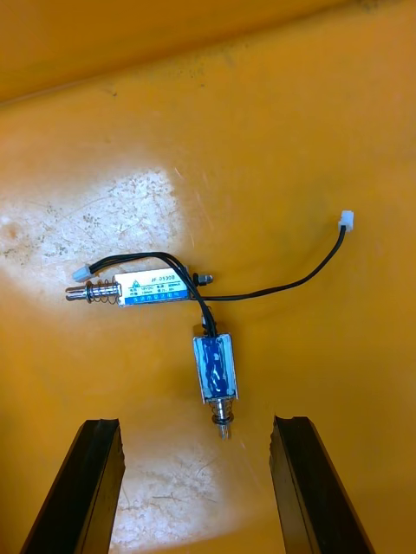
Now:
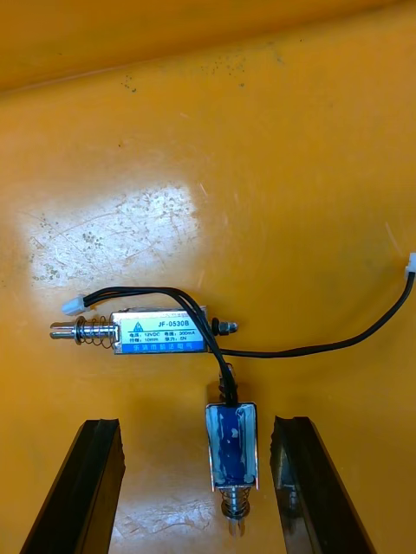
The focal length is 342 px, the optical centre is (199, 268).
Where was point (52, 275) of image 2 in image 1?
[61, 251]
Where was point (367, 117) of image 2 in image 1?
[303, 105]
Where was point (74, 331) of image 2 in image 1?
[85, 293]
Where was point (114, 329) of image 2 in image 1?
[117, 287]
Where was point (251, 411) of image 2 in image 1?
[228, 340]
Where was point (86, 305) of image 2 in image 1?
[92, 272]
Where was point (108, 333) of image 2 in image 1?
[112, 291]
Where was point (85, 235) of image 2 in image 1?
[85, 216]
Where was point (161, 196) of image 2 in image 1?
[144, 181]
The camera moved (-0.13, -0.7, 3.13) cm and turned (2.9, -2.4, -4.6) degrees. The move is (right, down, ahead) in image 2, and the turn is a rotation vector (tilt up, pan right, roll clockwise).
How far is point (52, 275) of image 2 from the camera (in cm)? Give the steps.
Match in image 1: (61, 251)
Lens distortion: small
Without the rotation = (61, 251) rotated by (-2.9, 2.4, 4.6) degrees = (79, 258)
Parallax in x = 79 − 52 = 27 px
Pixels from centre = 79 − 199 = -120 px
Depth = (focal length × move right − pixels from centre × move ahead) ÷ parallax = (342 × (-0.13) − (-120) × 3.13) ÷ 27 = (-44.46 − (-375.6)) ÷ 27 = 331.14 ÷ 27 = 12.3 cm
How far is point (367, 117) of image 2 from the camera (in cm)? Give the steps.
Match in image 1: (303, 105)
Lens distortion: small
Without the rotation = (303, 105) rotated by (-2.9, 2.4, 4.6) degrees = (328, 133)
Parallax in x = 328 − 367 = -39 px
Pixels from centre = 328 − 199 = 129 px
Depth = (focal length × move right − pixels from centre × move ahead) ÷ parallax = (342 × (-0.13) − 129 × 3.13) ÷ (-39) = (-44.46 − 403.77) ÷ (-39) = -448.23 ÷ (-39) = 11.5 cm
